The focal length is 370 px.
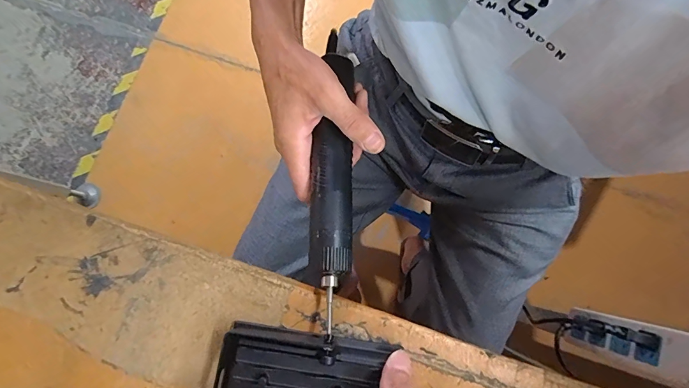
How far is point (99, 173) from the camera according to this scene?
3.664ft

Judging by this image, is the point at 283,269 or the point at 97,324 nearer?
the point at 97,324

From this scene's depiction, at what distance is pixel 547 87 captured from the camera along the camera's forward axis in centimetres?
28.8

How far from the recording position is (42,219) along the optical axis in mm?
296

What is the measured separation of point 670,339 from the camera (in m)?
0.409

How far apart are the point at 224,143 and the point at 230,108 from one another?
117mm

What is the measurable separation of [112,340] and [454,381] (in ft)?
0.853

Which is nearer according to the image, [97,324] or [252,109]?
[97,324]

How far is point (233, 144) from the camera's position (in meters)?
1.169

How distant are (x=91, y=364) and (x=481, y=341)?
0.480 meters

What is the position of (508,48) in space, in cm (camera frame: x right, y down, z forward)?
(12.7, -11.2, 28.3)

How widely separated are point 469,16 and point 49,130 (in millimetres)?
1331

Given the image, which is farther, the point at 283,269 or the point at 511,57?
the point at 283,269

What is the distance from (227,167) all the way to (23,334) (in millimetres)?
903

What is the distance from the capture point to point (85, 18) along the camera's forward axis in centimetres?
121.1

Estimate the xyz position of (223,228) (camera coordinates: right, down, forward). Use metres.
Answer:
(-0.356, 0.102, 1.080)

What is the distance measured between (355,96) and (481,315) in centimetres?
38.2

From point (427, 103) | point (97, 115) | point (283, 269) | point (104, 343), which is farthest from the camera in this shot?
point (97, 115)

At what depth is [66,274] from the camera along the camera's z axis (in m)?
0.289

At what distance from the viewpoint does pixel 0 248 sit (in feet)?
0.954

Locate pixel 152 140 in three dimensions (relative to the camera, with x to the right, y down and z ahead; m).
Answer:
(-0.608, -0.168, 1.158)

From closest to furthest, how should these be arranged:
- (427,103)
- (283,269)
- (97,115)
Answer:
(427,103)
(283,269)
(97,115)

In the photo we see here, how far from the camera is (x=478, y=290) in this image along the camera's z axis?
530mm
